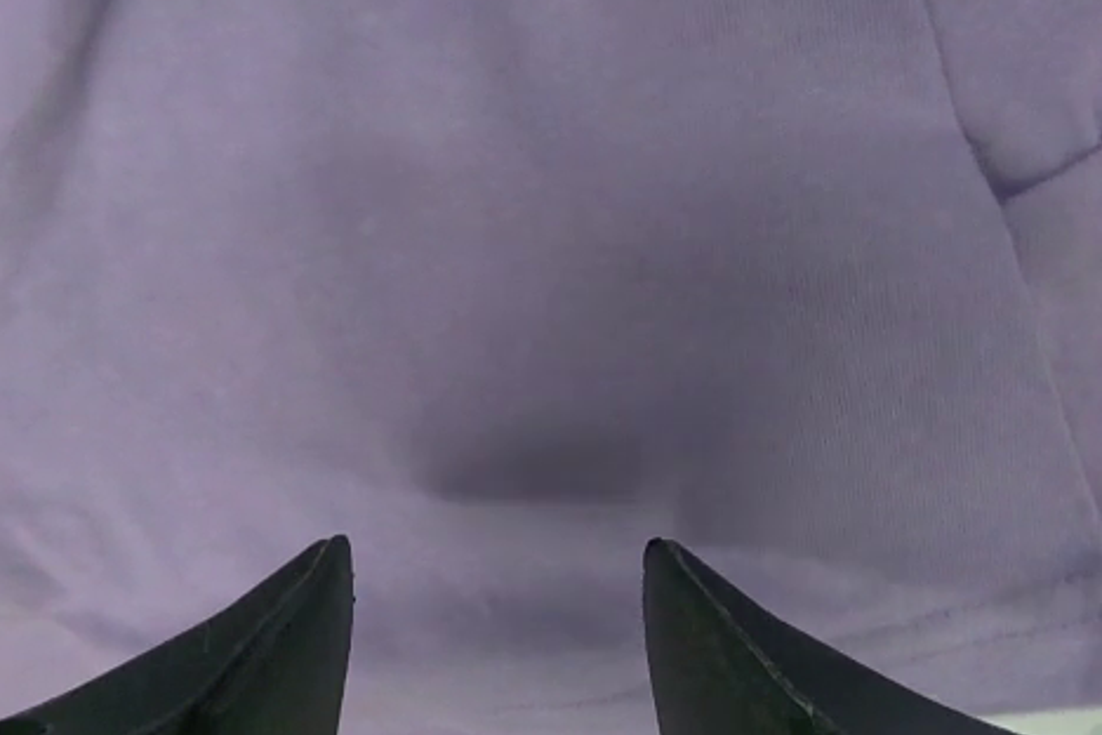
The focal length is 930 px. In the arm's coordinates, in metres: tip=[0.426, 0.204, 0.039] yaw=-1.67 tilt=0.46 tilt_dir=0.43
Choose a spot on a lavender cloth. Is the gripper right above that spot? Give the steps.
Lavender cloth: pixel (502, 227)
Where the gripper would land: (527, 488)
Error right in the picture ≈ -0.004 m
Error up in the picture ≈ 0.048 m
Picture right, in the arm's axes = (cos(yaw), sin(yaw)) = (cos(-1.67), sin(-1.67)) = (-0.099, -0.995)
Picture up, in the arm's axes = (-sin(yaw), cos(yaw)) = (0.995, -0.099)
Move = error right × picture right + error up × picture up = -0.004 × (-0.099, -0.995) + 0.048 × (0.995, -0.099) = (0.048, -0.001) m
Goal = tip + move = (0.426, 0.204) + (0.048, -0.001) = (0.474, 0.203) m
Length of the move = √(0.048² + (-0.001)²) = 0.048 m
Lined up (within 0.02 m)? 0.048 ≥ 0.02, so no
